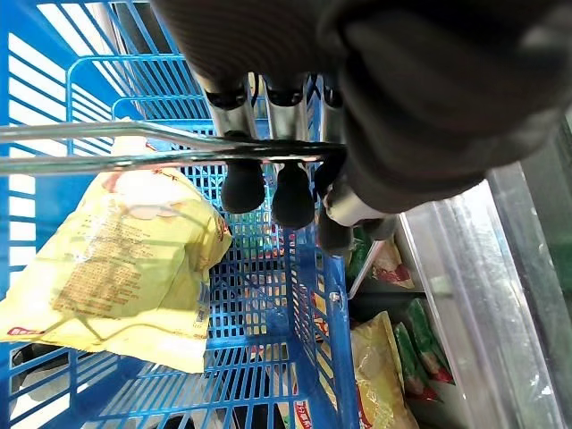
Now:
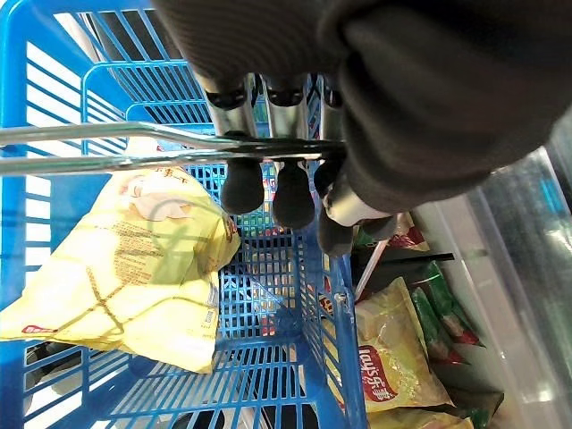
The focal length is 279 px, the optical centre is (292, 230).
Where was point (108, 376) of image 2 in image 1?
[97, 377]
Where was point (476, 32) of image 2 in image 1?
on the gripper
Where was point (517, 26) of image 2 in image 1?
on the gripper
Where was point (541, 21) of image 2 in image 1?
on the gripper
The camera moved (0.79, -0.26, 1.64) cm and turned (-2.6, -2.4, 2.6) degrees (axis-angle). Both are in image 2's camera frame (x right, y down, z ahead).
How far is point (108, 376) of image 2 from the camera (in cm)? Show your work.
Same point in image 1: (97, 377)
Lens distortion: small
Without the rotation = (97, 377) rotated by (2.6, 2.4, -2.6) degrees = (124, 365)
Shift in x = 124 - 108 = 16 px
Pixels from centre = 124 - 292 = -168 px
Depth = (focal length * move right - pixels from centre * move ahead) / shift = (279 * 0.79 - (-168) * 1.64) / 16 = (220.41 - (-275.52)) / 16 = 495.93 / 16 = 31.0 cm
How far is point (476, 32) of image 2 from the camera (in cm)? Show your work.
Same point in image 1: it moves with the camera, so can't triangulate
Depth: about 4.2 cm
